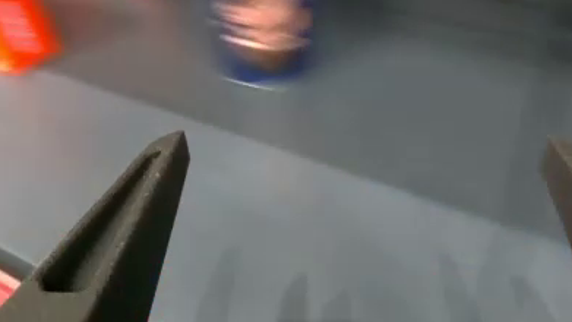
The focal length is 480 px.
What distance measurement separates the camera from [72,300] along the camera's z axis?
0.266 ft

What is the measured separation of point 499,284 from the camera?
22.4cm

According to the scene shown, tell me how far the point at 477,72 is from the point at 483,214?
0.134 m

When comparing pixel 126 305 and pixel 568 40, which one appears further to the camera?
pixel 568 40

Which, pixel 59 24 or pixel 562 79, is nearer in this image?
pixel 562 79

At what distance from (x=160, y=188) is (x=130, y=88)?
0.262m

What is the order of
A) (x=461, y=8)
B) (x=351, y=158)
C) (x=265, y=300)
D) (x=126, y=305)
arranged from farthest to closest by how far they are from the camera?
(x=461, y=8), (x=351, y=158), (x=265, y=300), (x=126, y=305)

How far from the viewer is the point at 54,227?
0.884 ft

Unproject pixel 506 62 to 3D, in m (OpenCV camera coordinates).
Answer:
(0.167, -0.075, 0.349)

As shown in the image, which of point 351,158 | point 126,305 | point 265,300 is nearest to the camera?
point 126,305

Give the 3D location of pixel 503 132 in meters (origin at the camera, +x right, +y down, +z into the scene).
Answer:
(0.140, -0.018, 0.298)

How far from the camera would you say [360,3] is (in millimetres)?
414

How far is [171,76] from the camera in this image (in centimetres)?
35.9

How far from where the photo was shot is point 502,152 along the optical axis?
28.5cm

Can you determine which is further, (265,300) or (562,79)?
(562,79)

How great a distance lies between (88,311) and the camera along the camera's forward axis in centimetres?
7.9

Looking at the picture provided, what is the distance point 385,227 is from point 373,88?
0.120m

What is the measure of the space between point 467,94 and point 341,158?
0.109 meters

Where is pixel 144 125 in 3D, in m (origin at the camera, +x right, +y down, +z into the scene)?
(-0.090, -0.023, 0.324)

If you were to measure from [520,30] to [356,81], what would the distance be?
0.472 ft

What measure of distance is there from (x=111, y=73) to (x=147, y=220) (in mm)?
291

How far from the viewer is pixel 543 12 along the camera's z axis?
354 millimetres

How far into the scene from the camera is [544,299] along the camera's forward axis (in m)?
0.216
